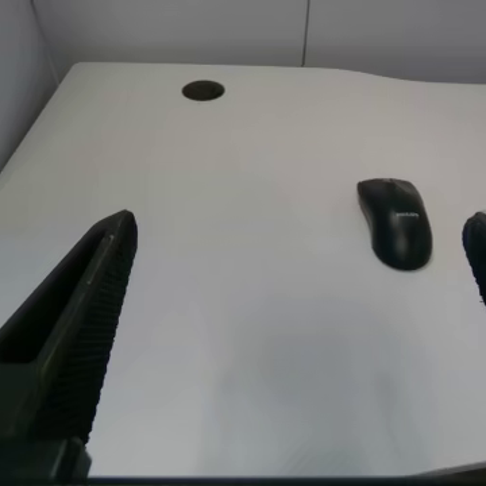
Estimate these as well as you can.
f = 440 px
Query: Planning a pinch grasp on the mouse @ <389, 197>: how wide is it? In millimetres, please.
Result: 52
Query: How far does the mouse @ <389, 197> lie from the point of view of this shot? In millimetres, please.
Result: 412
